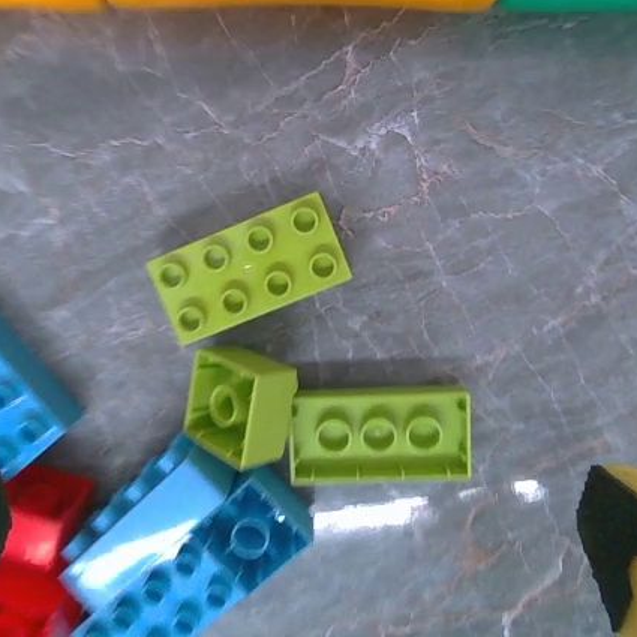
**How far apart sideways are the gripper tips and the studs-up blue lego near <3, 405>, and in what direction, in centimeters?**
left 10.3 centimeters

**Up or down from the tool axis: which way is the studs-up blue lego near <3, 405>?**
down

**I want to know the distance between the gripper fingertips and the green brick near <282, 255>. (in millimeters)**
111 millimeters

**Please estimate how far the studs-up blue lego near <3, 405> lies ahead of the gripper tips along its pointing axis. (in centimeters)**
9.8 centimeters

